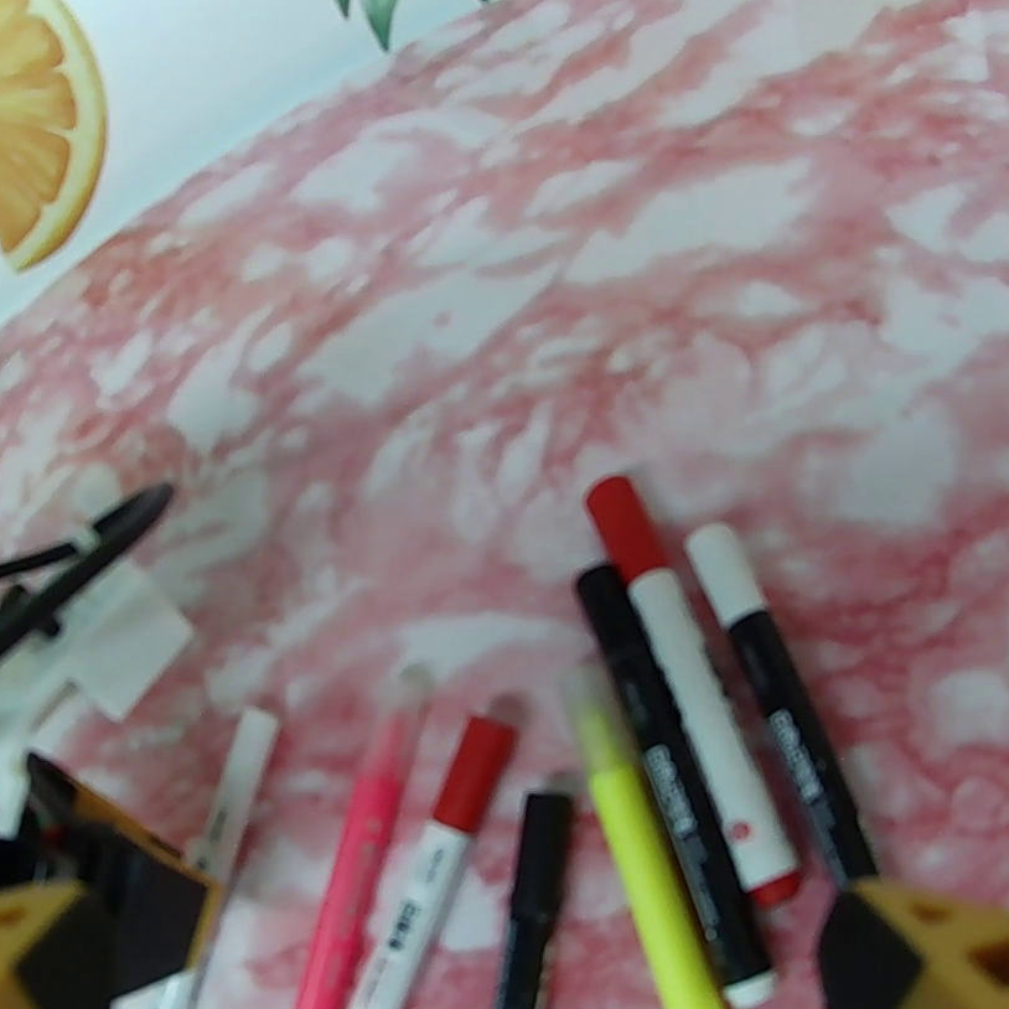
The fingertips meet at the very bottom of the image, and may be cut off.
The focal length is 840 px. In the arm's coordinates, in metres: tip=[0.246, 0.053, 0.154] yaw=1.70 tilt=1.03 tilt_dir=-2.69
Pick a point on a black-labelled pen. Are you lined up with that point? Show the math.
Black-labelled pen: at (729, 924)
Where the gripper would land, going straight down: (719, 932)
Error right in the picture ≈ 0.002 m
Error up in the picture ≈ 0.002 m
Picture right, in the arm's axes = (cos(yaw), sin(yaw)) = (cos(1.70), sin(1.70)) = (-0.129, 0.992)
Picture up, in the arm's axes = (-sin(yaw), cos(yaw)) = (-0.992, -0.129)
Move = error right × picture right + error up × picture up = 0.002 × (-0.129, 0.992) + 0.002 × (-0.992, -0.129) = (-0.002, 0.002) m
New position = tip + move = (0.246, 0.053) + (-0.002, 0.002) = (0.244, 0.055) m
Distance to move = √((-0.002)² + 0.002²) = 0.003 m
Lined up (within 0.02 m)? 0.003 < 0.02, so yes
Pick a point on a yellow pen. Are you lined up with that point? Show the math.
Yellow pen: at (662, 914)
Where the gripper would land, going straight down: (719, 932)
Error right in the picture ≈ -0.017 m
Error up in the picture ≈ 0.007 m
Picture right, in the arm's axes = (cos(yaw), sin(yaw)) = (cos(1.70), sin(1.70)) = (-0.129, 0.992)
Picture up, in the arm's axes = (-sin(yaw), cos(yaw)) = (-0.992, -0.129)
Move = error right × picture right + error up × picture up = -0.017 × (-0.129, 0.992) + 0.007 × (-0.992, -0.129) = (-0.005, -0.018) m
New position = tip + move = (0.246, 0.053) + (-0.005, -0.018) = (0.241, 0.035) m
Distance to move = √((-0.005)² + (-0.018)²) = 0.019 m
Lined up (within 0.02 m)? 0.019 < 0.02, so yes
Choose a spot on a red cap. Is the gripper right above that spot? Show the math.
Red cap: at (619, 513)
Where the gripper would land, going straight down: (719, 932)
Error right in the picture ≈ -0.019 m
Error up in the picture ≈ 0.132 m
Picture right, in the arm's axes = (cos(yaw), sin(yaw)) = (cos(1.70), sin(1.70)) = (-0.129, 0.992)
Picture up, in the arm's axes = (-sin(yaw), cos(yaw)) = (-0.992, -0.129)
Move = error right × picture right + error up × picture up = -0.019 × (-0.129, 0.992) + 0.132 × (-0.992, -0.129) = (-0.128, -0.036) m
New position = tip + move = (0.246, 0.053) + (-0.128, -0.036) = (0.118, 0.017) m
Distance to move = √((-0.128)² + (-0.036)²) = 0.133 m
Lined up (within 0.02 m)? 0.133 ≥ 0.02, so no
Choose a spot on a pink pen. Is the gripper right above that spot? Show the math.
Pink pen: at (382, 777)
Where the gripper would land, going straight down: (719, 932)
Error right in the picture ≈ -0.112 m
Error up in the picture ≈ 0.059 m
Picture right, in the arm's axes = (cos(yaw), sin(yaw)) = (cos(1.70), sin(1.70)) = (-0.129, 0.992)
Picture up, in the arm's axes = (-sin(yaw), cos(yaw)) = (-0.992, -0.129)
Move = error right × picture right + error up × picture up = -0.112 × (-0.129, 0.992) + 0.059 × (-0.992, -0.129) = (-0.044, -0.119) m
New position = tip + move = (0.246, 0.053) + (-0.044, -0.119) = (0.202, -0.066) m
Distance to move = √((-0.044)² + (-0.119)²) = 0.127 m
Lined up (within 0.02 m)? 0.127 ≥ 0.02, so no
